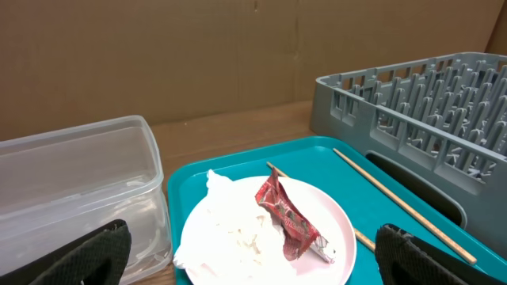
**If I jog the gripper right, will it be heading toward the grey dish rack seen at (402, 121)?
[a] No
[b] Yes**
b

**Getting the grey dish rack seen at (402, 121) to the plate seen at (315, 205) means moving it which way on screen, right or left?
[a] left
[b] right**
a

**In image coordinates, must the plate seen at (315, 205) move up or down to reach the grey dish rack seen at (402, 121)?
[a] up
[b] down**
a

